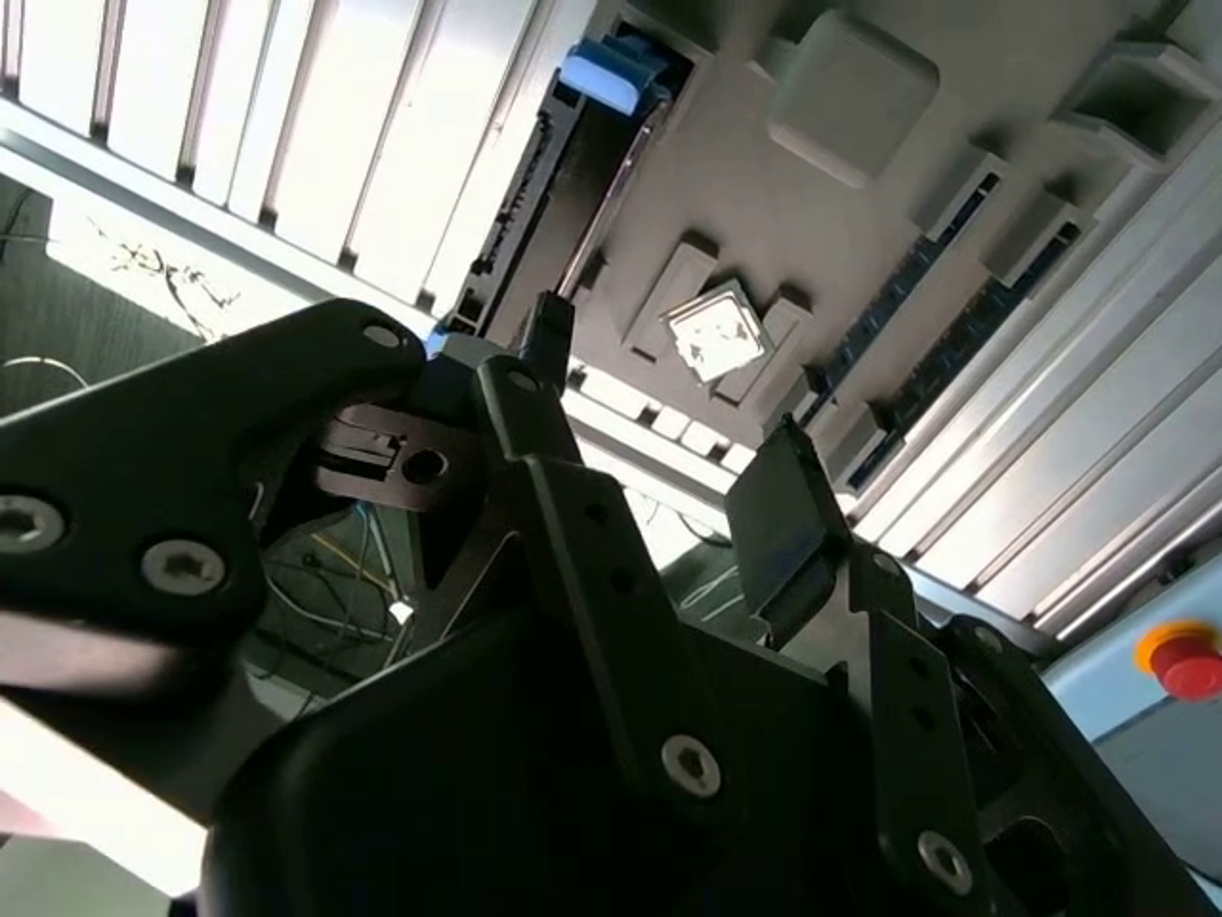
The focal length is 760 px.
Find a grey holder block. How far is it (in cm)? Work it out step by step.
Position in the image: (1142, 104)
Edge pixels: (1092, 66), (1196, 140)
Size in the image = sqrt((1196 - 1092)**2 + (140 - 66)**2) = 128 px
True size ~ 4.4 cm
Depth = focal length * true size / size in the image = 760 * 4.4 / 128 = 26.1 cm
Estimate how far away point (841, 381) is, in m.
0.315
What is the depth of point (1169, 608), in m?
0.356
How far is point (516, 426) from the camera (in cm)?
10.2
